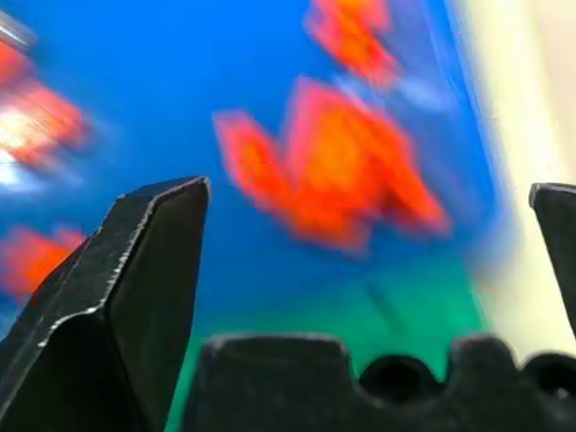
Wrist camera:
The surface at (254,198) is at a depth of 8.5 in.
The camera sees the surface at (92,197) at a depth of 8.5 in.
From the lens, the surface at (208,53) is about 9.1 in away.
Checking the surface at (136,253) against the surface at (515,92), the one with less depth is the surface at (136,253).
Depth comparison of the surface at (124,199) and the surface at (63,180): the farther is the surface at (63,180).
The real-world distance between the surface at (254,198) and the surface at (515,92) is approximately 5.3 in.
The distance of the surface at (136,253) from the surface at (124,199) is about 0.5 in.
